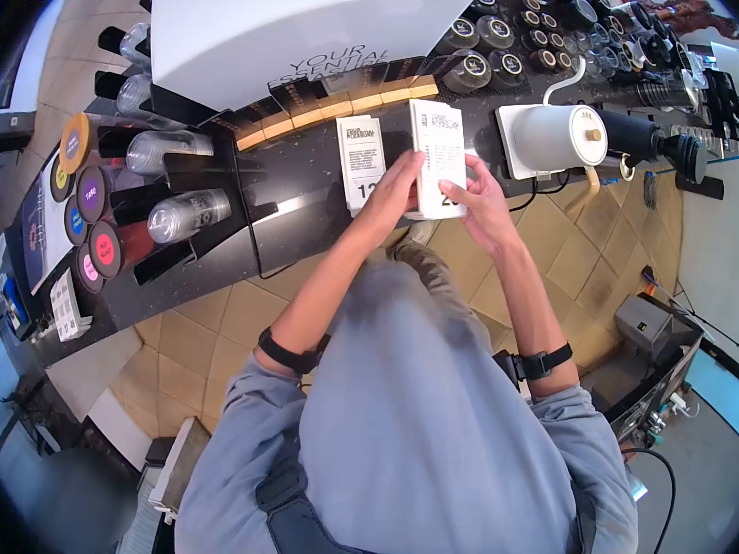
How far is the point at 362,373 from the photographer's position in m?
0.291

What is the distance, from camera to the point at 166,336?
151.6 centimetres

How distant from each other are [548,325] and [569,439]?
0.542 feet

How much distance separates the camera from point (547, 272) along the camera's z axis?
165.7 centimetres

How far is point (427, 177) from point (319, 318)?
0.746ft

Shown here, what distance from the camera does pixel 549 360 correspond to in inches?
13.04

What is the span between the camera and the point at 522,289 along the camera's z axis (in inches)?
13.64

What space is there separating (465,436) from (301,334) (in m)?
0.225

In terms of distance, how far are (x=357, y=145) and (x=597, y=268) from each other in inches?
82.42

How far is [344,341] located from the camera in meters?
0.359

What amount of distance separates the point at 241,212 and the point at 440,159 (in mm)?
343

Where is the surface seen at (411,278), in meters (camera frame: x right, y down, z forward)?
(0.074, 0.003, 0.500)

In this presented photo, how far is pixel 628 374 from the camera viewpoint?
1425 mm

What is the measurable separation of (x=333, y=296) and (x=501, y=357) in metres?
0.254

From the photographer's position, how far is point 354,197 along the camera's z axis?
44.2 centimetres

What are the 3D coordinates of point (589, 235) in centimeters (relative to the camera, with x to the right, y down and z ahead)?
(149.7, -28.9, 150.6)

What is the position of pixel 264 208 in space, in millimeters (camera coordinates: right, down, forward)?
(-214, -139, 543)

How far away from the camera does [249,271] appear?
52.7 cm
